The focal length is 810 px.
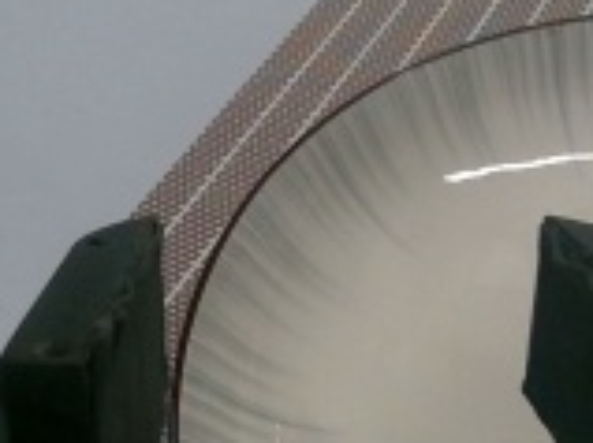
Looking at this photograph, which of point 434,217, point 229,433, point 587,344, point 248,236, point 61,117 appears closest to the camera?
point 587,344

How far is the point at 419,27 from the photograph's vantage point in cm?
24.1

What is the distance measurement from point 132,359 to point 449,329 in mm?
98

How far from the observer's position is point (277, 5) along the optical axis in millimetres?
257

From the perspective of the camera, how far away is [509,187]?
7.23 inches

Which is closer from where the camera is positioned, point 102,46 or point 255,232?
point 255,232

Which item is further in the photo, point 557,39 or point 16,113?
point 16,113

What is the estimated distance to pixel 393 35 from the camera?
0.789 feet

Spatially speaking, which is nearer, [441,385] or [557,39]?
[441,385]

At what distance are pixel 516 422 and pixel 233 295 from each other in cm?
5.9

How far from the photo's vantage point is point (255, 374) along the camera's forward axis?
0.15 metres

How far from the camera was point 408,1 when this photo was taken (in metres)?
0.25

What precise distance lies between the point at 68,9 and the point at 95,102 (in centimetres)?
5.2

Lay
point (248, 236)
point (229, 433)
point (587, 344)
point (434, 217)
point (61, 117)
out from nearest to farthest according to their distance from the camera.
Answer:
1. point (587, 344)
2. point (229, 433)
3. point (248, 236)
4. point (434, 217)
5. point (61, 117)

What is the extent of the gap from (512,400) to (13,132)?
0.16 meters

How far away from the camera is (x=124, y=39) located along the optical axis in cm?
25.5

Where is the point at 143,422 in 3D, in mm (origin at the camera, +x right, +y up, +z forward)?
(-16, -21, 85)

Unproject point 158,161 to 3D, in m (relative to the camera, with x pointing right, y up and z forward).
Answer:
(-0.037, 0.016, 0.217)

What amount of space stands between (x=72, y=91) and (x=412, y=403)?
5.67 inches

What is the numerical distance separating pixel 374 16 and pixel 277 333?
0.13 meters

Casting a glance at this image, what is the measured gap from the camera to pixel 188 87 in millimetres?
236

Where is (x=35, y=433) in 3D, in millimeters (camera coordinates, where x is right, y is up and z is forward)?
(-23, -19, 70)

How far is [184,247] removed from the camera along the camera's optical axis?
0.20 metres
